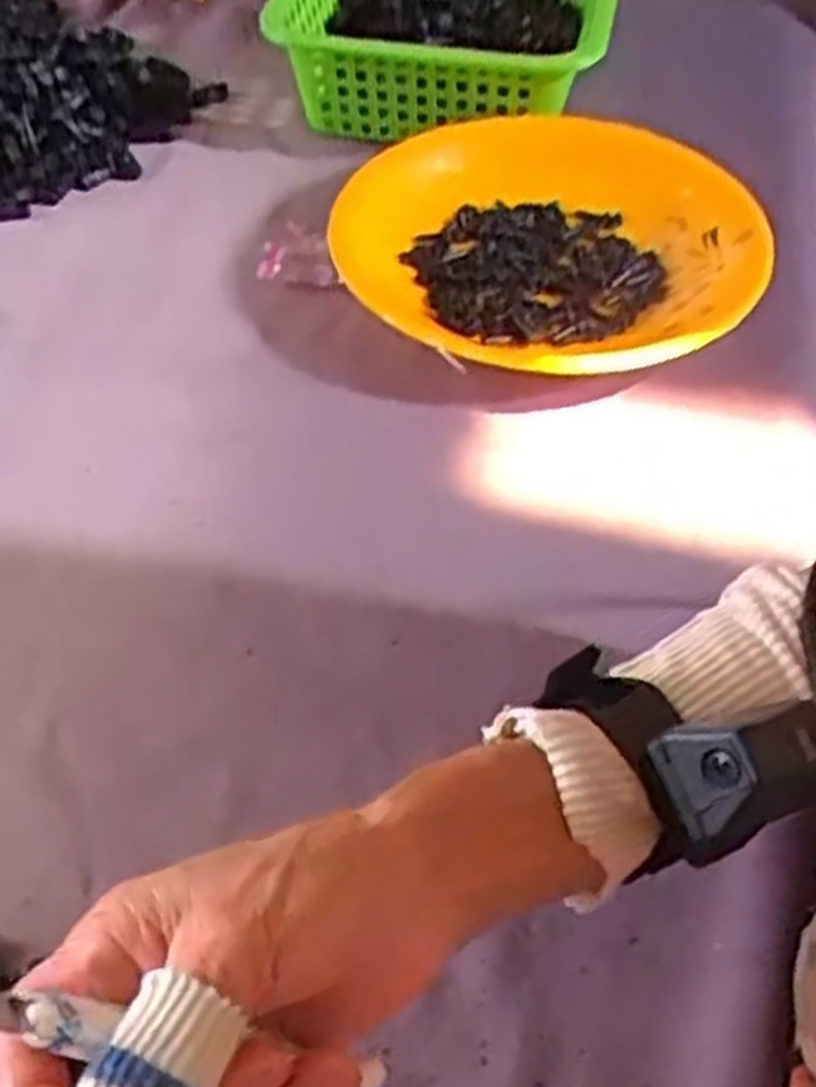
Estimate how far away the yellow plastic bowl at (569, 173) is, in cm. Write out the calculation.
Endpoints: (326, 246), (775, 246)
True size ~ 26.6 cm
Size in pixels = 775 - 326 = 449 px
Focal length ~ 1070 px
Distance = focal length * true size / size in pixels = 1070 * 26.6 / 449 = 63.4 cm
